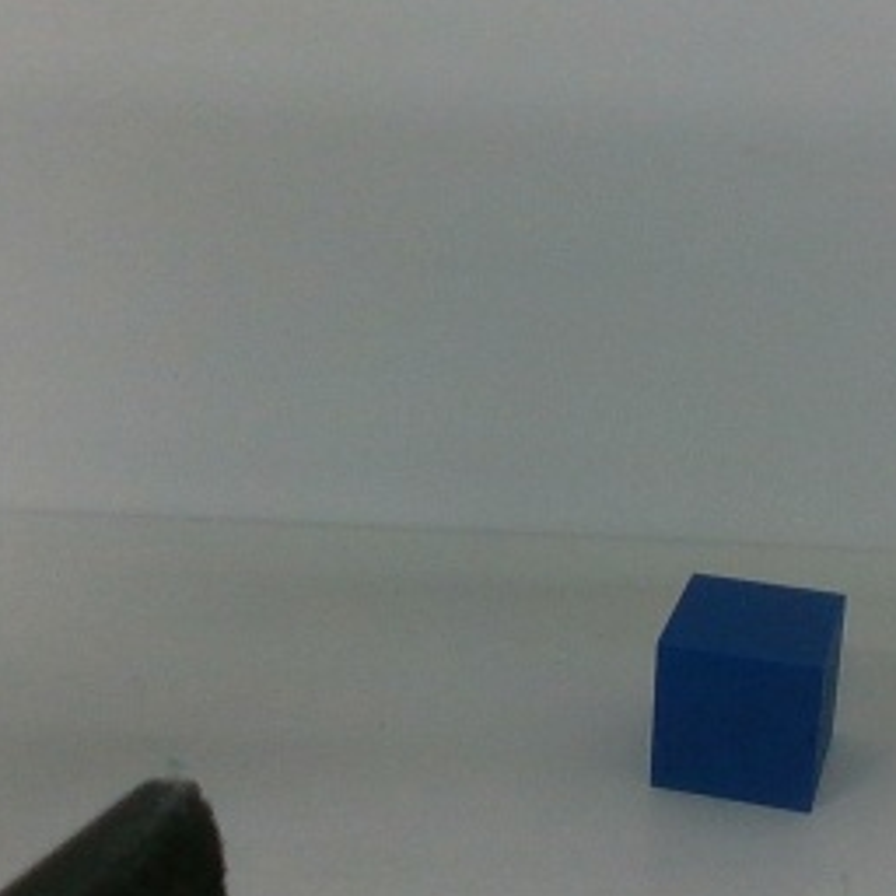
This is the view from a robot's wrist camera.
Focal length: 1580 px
Edge to edge, the blue cube spans 5.2 centimeters.
